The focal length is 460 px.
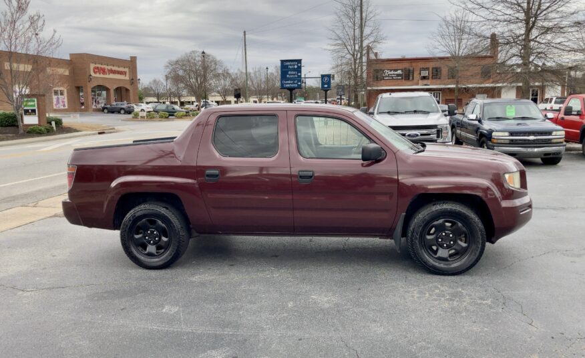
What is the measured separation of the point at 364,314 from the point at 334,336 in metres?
0.47

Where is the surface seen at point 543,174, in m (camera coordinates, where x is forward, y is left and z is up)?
(11.20, -6.07, 0.11)

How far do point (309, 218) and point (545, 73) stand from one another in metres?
19.5

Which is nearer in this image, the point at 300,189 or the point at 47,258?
the point at 300,189

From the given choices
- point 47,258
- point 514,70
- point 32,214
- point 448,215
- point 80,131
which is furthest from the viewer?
point 80,131

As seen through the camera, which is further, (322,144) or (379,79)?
(379,79)

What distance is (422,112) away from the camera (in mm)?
12547

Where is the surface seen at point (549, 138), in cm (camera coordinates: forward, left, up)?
(1177, -652, 103)

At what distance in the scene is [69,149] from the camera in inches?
755

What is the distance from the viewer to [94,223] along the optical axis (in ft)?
16.5

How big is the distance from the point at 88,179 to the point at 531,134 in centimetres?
1078

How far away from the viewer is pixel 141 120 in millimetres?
45125

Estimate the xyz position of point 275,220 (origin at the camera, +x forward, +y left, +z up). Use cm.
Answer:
(480, 18, -43)

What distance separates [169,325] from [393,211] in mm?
2345

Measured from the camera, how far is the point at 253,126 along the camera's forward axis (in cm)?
489

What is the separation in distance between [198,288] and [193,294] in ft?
0.53

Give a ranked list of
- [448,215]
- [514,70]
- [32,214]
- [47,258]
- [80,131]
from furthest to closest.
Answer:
[80,131], [514,70], [32,214], [47,258], [448,215]

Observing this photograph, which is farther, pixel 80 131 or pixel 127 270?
pixel 80 131

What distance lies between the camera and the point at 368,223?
470 centimetres

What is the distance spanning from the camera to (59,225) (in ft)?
23.0

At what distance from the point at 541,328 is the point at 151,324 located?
3.07 m

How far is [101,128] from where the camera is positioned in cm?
3166

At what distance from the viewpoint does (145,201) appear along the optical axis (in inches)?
199
